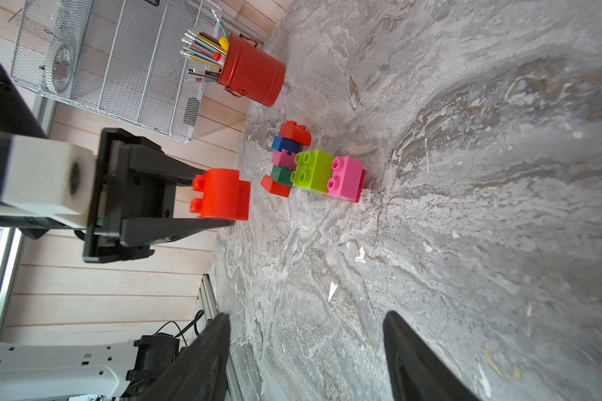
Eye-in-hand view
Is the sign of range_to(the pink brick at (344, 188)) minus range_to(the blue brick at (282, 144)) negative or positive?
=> negative
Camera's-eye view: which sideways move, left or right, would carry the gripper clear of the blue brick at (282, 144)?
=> right
